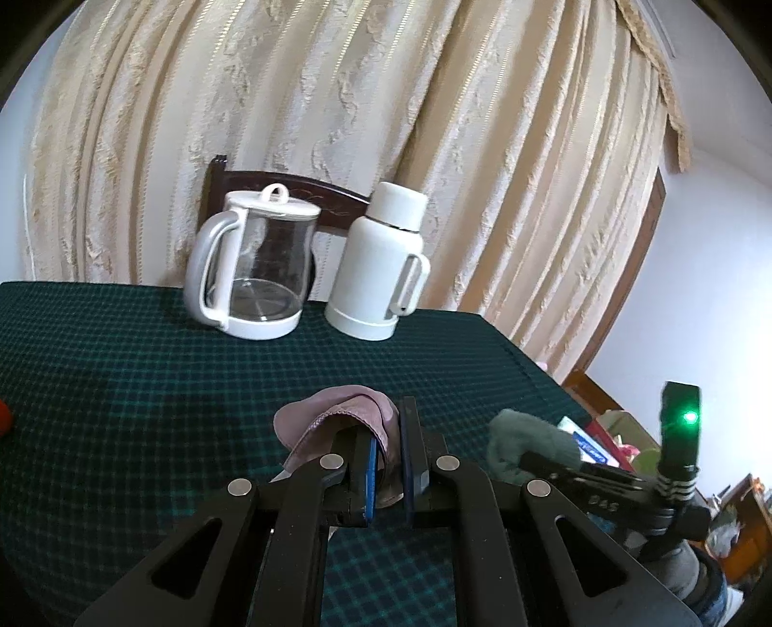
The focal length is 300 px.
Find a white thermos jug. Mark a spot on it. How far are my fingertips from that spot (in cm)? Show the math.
Where the fingertips would meet: pixel (386, 404), depth ≈ 13.1 cm
White thermos jug: pixel (381, 275), depth ≈ 44.2 cm
Forward = object depth − fingertip depth = 44.2 − 13.1 = 31.1 cm
Right of the fingertips ≈ -0.7 cm
Down from the fingertips ≈ -11.2 cm
Total distance = √(forward² + right² + down²) = √(31.1² + (-0.7)² + (-11.2)²) = 33.1 cm
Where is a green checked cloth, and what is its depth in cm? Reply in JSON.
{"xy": [138, 408], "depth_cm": 21.2}
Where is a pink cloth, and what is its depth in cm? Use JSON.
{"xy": [307, 425], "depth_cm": 12.0}
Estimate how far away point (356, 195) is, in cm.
63.7
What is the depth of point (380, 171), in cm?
63.2
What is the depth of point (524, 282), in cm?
94.7
